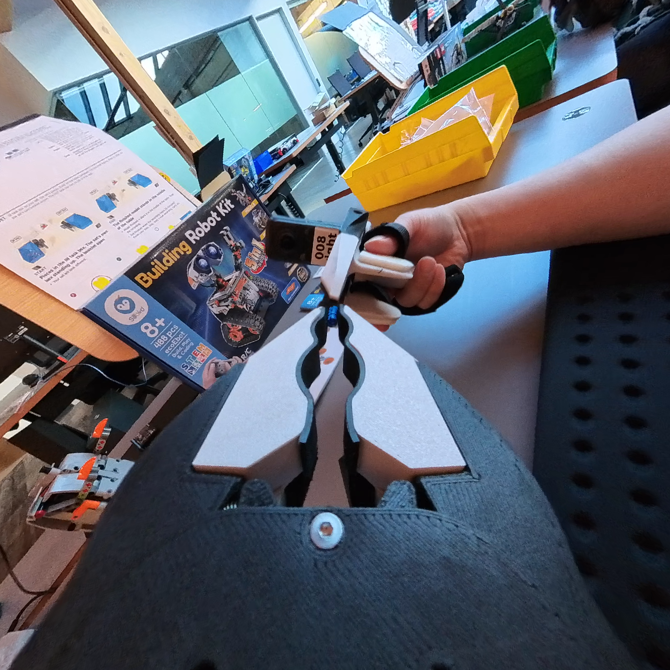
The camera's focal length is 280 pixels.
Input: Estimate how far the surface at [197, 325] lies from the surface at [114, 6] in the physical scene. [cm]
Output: 550.8 centimetres.
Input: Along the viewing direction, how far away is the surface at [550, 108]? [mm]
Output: 530 millimetres.
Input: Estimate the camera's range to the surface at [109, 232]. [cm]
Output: 46.4 centimetres.
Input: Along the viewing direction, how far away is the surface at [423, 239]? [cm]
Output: 24.4 centimetres.
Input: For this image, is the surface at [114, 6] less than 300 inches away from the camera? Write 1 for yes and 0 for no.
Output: 1
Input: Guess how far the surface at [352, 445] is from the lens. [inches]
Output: 2.9 inches.
